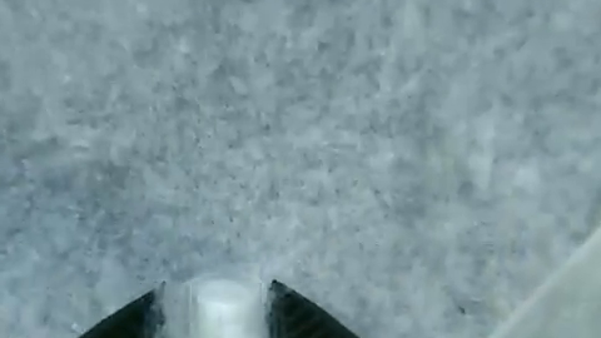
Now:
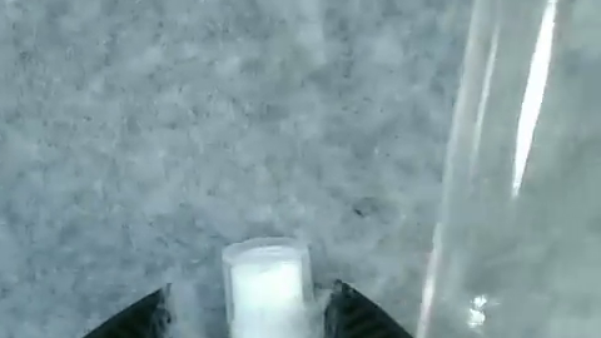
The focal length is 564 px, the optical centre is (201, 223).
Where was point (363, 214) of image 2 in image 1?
[465, 312]
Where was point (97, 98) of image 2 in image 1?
[244, 160]
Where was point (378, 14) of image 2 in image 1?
[531, 146]
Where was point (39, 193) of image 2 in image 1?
[160, 234]
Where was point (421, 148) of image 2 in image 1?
[534, 265]
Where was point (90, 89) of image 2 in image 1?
[240, 151]
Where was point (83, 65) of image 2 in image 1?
[239, 128]
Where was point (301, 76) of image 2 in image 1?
[446, 183]
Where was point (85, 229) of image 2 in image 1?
[198, 275]
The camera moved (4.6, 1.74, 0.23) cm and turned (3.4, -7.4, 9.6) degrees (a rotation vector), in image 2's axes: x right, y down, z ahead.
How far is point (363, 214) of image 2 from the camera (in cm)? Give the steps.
Same point in image 1: (465, 312)
Lens distortion: small
Corrected for the turn = (465, 312) rotated by (-3.4, 7.4, -9.6) degrees = (578, 299)
Parallax in x = 578 - 363 = 215 px
Pixels from centre = 578 - 201 = 377 px
Depth = (focal length · move right - pixels from centre · move ahead) / parallax = (564 · 4.6 - 377 · 0.23) / 215 = (2594.4 - 86.71) / 215 = 2507.69 / 215 = 11.7 cm
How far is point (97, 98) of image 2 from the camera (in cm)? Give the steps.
Same point in image 1: (244, 160)
Lens distortion: small
Corrected for the turn = (244, 160) rotated by (-3.4, 7.4, -9.6) degrees = (309, 180)
Parallax in x = 309 - 97 = 212 px
Pixels from centre = 309 - 201 = 108 px
Depth = (focal length · move right - pixels from centre · move ahead) / parallax = (564 · 4.6 - 108 · 0.23) / 212 = (2594.4 - 24.84) / 212 = 2569.56 / 212 = 12.1 cm
